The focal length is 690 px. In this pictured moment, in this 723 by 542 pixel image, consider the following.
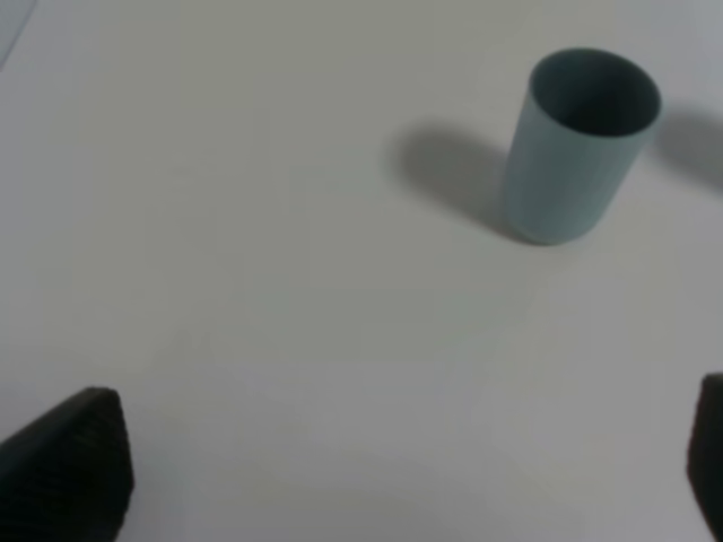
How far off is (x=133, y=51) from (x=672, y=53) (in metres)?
0.379

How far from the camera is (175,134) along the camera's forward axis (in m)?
0.425

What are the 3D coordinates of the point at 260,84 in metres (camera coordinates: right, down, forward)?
(-0.066, -0.121, 0.457)

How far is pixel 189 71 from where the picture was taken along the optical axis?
1.514 feet

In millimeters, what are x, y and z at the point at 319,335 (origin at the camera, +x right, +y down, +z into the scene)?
(-20, 34, 341)

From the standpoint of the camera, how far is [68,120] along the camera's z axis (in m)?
0.429

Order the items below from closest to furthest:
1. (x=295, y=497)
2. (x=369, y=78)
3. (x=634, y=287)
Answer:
(x=295, y=497) < (x=634, y=287) < (x=369, y=78)

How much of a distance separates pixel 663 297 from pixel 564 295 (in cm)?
5.3

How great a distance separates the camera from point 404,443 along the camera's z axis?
12.07 inches

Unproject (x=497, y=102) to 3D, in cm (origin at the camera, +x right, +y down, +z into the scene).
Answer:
(9.1, -10.9, 45.7)

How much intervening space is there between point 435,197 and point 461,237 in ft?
0.108

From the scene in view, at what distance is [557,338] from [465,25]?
0.266 m

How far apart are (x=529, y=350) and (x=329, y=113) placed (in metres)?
0.201

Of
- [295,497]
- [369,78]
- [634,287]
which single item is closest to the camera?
[295,497]

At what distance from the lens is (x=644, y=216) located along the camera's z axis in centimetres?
40.5

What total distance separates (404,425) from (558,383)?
0.078m

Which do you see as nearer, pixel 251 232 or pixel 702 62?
pixel 251 232

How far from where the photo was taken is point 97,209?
1.267 feet

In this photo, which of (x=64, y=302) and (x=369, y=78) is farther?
(x=369, y=78)

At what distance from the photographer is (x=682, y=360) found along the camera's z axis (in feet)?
1.124

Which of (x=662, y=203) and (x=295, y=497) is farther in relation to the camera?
(x=662, y=203)

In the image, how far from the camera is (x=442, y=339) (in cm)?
34.3

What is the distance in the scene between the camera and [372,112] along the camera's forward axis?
1.460 ft
